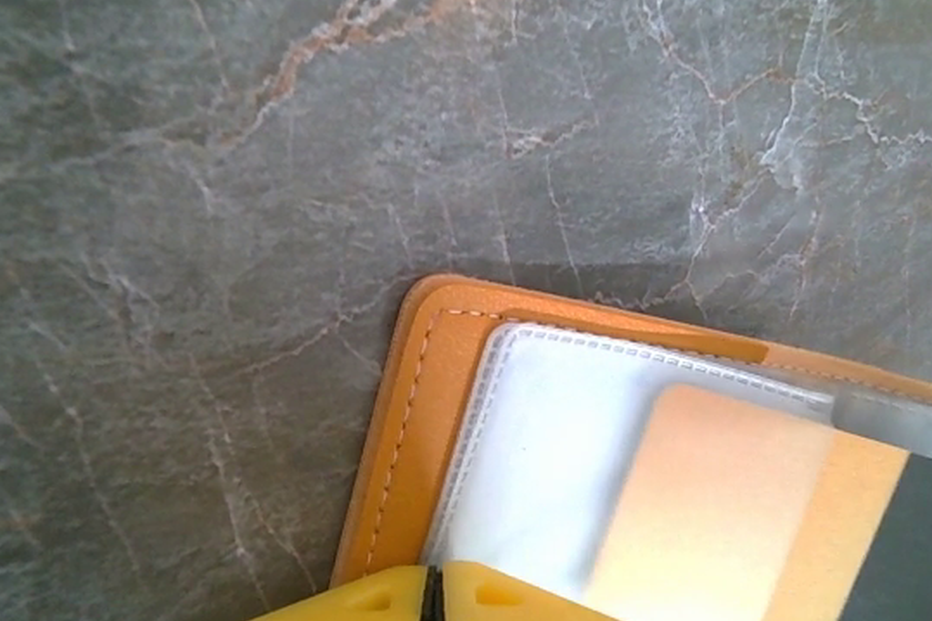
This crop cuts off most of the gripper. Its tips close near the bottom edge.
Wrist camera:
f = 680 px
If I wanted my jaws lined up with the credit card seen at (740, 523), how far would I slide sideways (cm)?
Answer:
right 4.6 centimeters
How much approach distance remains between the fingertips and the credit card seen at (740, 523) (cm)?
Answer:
0.9 centimeters
